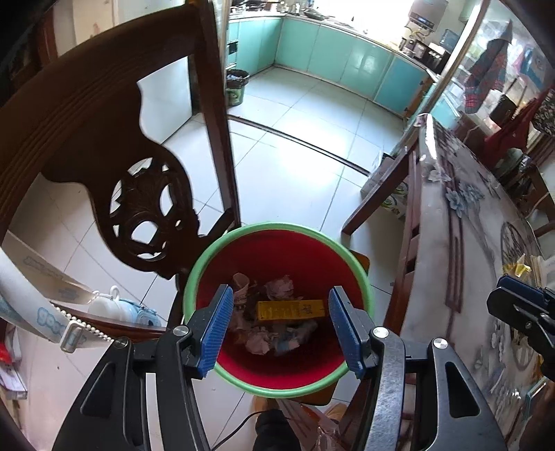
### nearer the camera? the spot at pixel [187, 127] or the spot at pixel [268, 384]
spot at pixel [268, 384]

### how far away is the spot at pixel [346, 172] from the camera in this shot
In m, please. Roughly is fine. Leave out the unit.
1.32

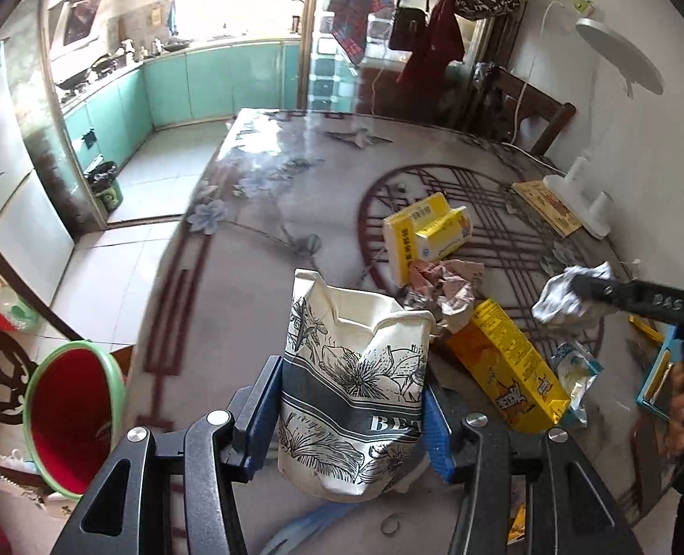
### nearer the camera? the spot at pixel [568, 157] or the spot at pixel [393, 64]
spot at pixel [568, 157]

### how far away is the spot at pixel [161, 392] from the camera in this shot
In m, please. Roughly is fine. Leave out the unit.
0.21

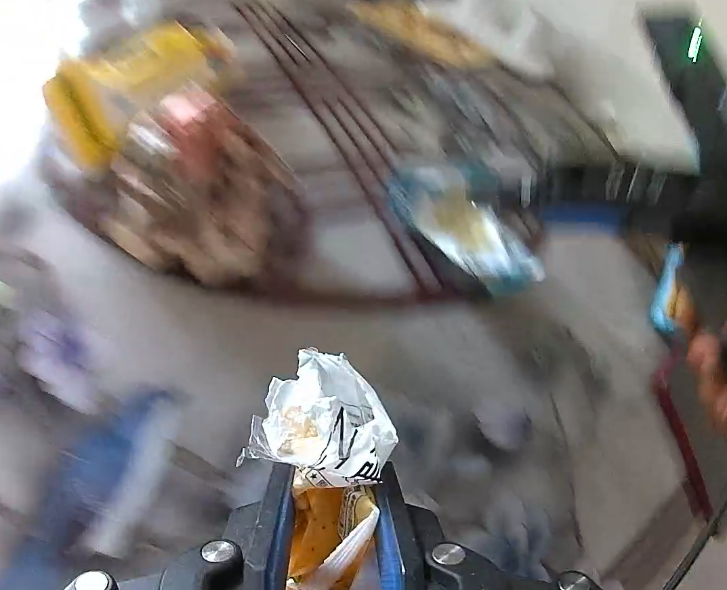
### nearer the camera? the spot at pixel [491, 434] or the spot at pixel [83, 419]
spot at pixel [83, 419]

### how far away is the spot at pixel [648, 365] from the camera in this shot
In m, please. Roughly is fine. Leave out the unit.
0.28

